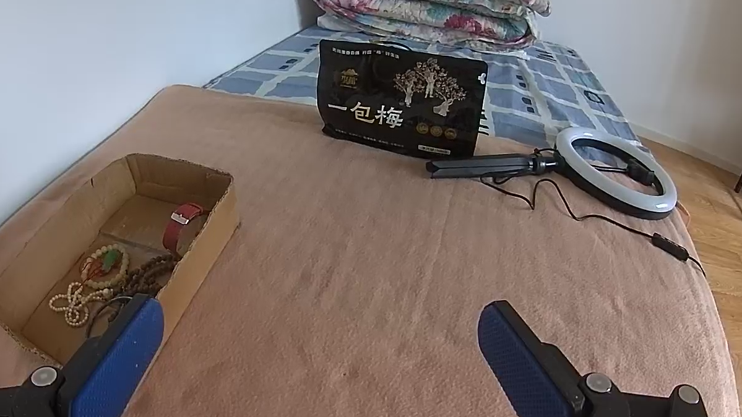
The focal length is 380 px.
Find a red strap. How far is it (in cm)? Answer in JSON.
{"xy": [185, 213], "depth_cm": 34.2}
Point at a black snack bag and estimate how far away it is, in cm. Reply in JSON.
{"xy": [381, 96], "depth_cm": 51.2}
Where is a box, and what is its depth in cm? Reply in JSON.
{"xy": [127, 205], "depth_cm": 43.7}
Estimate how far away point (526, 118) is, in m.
0.68
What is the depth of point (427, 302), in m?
0.34
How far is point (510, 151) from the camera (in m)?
0.54
